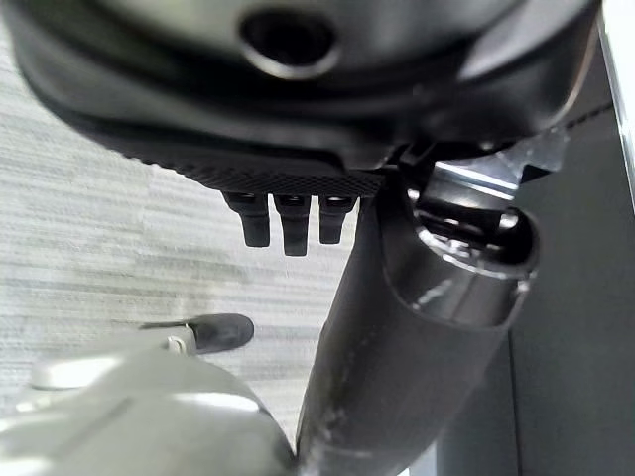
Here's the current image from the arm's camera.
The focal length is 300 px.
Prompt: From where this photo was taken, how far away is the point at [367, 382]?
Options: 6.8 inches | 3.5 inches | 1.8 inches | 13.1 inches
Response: 3.5 inches

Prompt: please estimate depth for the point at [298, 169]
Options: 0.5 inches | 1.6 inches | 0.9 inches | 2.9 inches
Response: 2.9 inches

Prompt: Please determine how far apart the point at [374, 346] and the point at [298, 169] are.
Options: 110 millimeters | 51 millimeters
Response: 51 millimeters

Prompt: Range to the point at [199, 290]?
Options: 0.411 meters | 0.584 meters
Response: 0.584 meters

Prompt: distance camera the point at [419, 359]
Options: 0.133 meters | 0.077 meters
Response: 0.077 meters

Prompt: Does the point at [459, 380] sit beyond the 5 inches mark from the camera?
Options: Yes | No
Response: No

